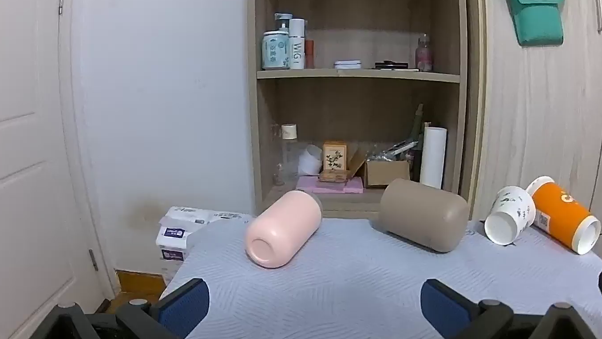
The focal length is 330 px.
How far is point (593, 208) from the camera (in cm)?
66.5
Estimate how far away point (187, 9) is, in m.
0.966
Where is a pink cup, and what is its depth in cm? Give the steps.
Location: (283, 228)
Edges: (265, 210), (301, 246)
Size in the image = √((301 - 265)² + (246 - 210)²) = 51 px
Actual size ≈ 6.0 cm
Depth = focal length · actual size / size in the image = 330 · 6.0 / 51 = 38.8 cm
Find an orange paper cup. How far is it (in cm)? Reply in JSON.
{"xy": [562, 215], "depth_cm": 39.8}
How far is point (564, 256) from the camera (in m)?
0.374
